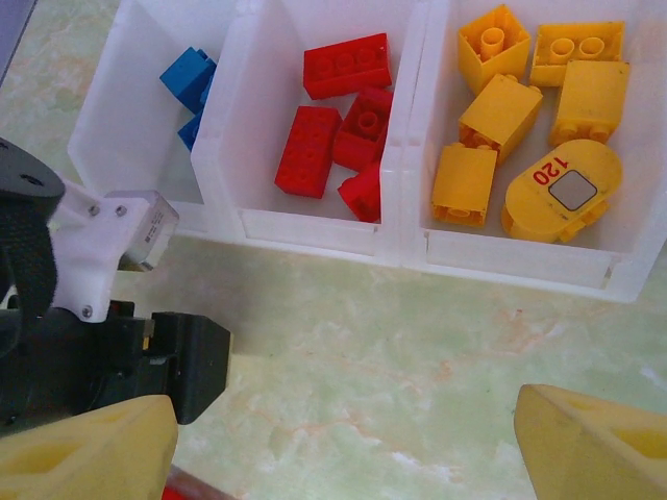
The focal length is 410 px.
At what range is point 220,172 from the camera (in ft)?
0.815

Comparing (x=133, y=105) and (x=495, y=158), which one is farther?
(x=133, y=105)

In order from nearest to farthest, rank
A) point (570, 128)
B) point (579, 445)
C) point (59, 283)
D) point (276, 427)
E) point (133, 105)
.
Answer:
point (579, 445), point (59, 283), point (570, 128), point (276, 427), point (133, 105)

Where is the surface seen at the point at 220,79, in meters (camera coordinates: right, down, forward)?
(-0.074, -0.110, 0.259)

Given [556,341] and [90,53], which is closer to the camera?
[556,341]

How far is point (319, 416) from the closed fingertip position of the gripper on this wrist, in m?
0.187

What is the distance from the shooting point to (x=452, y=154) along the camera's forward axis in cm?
24.4

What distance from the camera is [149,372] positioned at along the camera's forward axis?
200 mm

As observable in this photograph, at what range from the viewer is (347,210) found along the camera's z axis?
0.958 ft

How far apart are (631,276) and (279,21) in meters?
0.266

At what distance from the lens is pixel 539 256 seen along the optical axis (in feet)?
0.684

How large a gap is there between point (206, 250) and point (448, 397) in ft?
0.686

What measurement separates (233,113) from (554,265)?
8.04 inches

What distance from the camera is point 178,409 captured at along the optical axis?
0.219 metres

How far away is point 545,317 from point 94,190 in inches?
12.77

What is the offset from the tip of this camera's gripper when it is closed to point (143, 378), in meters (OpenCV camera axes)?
(-0.096, 0.026, 0.103)

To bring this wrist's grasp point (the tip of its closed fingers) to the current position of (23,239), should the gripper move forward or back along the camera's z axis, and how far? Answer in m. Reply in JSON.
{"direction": "forward", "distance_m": 0.036}

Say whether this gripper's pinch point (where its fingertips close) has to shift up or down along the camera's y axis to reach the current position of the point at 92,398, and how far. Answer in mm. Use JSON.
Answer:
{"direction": "down", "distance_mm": 35}

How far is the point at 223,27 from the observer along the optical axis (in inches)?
12.50

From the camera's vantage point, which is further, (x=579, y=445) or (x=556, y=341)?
(x=556, y=341)

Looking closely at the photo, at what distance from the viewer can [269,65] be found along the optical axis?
280 millimetres

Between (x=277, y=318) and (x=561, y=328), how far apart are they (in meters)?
0.182

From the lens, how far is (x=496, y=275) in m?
0.221

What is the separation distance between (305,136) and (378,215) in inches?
3.12

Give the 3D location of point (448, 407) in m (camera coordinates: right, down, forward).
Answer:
(0.067, 0.094, 0.243)

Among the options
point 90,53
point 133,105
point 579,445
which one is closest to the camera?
point 579,445

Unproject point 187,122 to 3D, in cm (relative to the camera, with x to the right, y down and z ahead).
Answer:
(-13.4, -11.5, 36.2)
